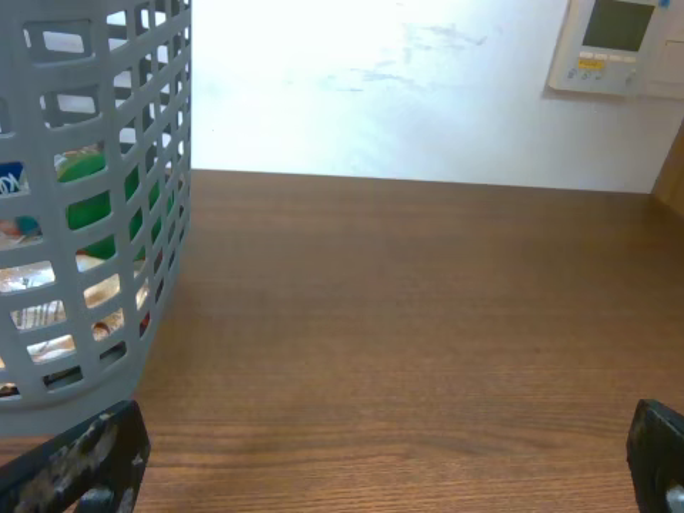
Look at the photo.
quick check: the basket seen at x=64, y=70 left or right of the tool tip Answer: Confirmed: left.
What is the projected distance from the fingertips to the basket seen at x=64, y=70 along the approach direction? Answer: 10.6 centimetres or so.
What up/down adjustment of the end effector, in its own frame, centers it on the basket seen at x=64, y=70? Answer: Shift 6.3 centimetres up.
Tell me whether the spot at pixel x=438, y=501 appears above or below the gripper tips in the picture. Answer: In the picture, the spot at pixel x=438, y=501 is below the gripper tips.
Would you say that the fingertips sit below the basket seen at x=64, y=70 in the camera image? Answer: Yes.
